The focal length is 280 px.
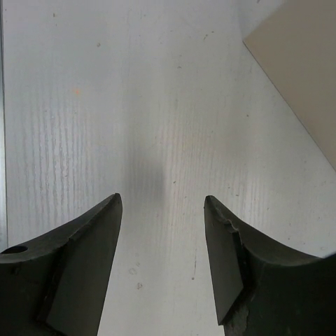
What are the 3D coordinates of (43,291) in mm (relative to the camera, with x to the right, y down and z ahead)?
(-29, 28, 63)

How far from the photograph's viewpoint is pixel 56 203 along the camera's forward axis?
222 mm

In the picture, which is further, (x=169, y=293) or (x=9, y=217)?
(x=169, y=293)

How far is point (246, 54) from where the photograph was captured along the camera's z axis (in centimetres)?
23.4

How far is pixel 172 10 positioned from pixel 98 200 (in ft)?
0.544

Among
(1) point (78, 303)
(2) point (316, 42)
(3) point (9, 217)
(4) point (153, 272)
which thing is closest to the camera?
(1) point (78, 303)

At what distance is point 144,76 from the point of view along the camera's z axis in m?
0.223

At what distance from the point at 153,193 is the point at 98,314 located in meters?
0.132

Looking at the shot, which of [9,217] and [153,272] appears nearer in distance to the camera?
[9,217]

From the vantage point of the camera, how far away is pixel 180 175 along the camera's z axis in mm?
235

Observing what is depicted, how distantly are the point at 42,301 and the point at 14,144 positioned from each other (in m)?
0.183

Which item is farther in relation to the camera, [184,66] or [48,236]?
[184,66]

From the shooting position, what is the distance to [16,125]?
213 millimetres

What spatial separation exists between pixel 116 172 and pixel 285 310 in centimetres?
18.9

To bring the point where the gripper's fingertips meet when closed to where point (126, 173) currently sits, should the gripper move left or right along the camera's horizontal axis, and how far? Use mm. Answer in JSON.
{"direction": "left", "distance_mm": 31}

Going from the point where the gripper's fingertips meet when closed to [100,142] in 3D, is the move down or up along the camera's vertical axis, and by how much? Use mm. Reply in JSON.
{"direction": "up", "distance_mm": 39}

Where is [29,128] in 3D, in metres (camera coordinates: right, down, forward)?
(-0.107, -0.031, 0.214)

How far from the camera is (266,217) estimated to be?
0.251 metres

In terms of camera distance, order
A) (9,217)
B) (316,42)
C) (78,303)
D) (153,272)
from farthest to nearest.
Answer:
(153,272) → (9,217) → (316,42) → (78,303)

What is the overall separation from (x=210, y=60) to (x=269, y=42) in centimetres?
4.8

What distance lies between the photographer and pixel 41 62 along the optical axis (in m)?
0.211

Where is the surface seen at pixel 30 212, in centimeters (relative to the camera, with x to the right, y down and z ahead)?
(-11.0, 3.6, 22.0)

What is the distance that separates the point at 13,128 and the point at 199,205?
16.3cm

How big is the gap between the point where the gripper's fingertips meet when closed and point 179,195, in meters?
0.088

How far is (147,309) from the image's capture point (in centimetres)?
24.2

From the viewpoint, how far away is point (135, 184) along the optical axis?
230 mm

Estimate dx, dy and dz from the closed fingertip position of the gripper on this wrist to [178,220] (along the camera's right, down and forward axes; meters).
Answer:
(0.012, 0.027, 0.089)
